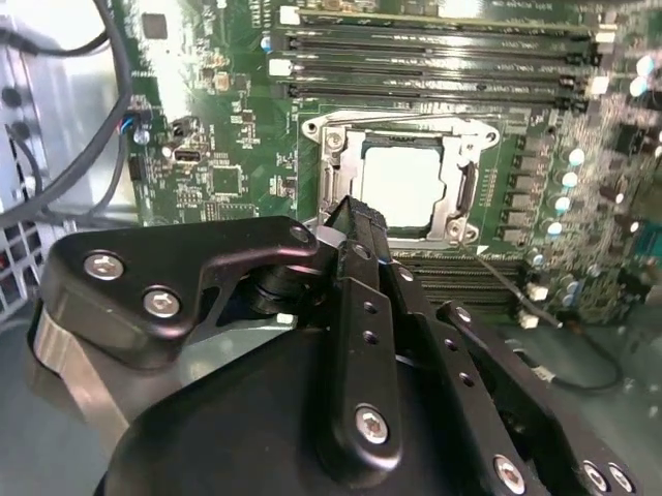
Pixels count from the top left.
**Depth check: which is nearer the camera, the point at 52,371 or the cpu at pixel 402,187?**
the point at 52,371

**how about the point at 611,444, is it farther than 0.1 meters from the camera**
yes

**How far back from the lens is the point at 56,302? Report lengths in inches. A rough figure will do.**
3 inches

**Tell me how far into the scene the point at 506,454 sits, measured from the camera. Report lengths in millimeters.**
70 millimeters

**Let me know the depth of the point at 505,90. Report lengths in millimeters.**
207 millimeters

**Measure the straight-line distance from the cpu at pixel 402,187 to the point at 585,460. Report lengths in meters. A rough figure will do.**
0.16 meters

